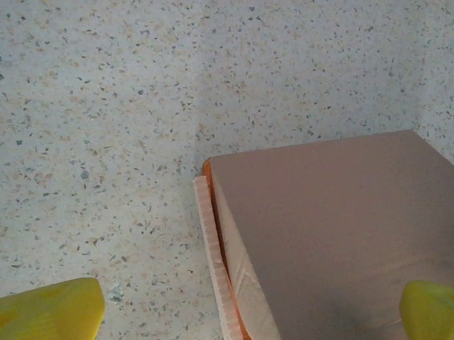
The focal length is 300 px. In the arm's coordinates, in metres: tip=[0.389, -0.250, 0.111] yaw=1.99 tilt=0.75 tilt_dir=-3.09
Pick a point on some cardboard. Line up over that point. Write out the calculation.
Cardboard: pixel (327, 225)
Going straight down, the gripper lands at: (201, 273)
Error right in the image ~ 0.046 m
Error up in the image ~ 0.025 m
Image right, in the arm's axes = (cos(yaw), sin(yaw)) = (cos(1.99), sin(1.99)) = (-0.407, 0.913)
Image up, in the arm's axes = (-sin(yaw), cos(yaw)) = (-0.913, -0.407)
Move = error right * image right + error up * image up = 0.046 * (-0.407, 0.913) + 0.025 * (-0.913, -0.407) = (-0.042, 0.032) m
Goal = tip + move = (0.389, -0.250) + (-0.042, 0.032) = (0.347, -0.218) m
Distance to move = sqrt((-0.042)**2 + 0.032**2) = 0.053 m
Lined up before moving (within 0.02 m)? 0.053 >= 0.02, so no
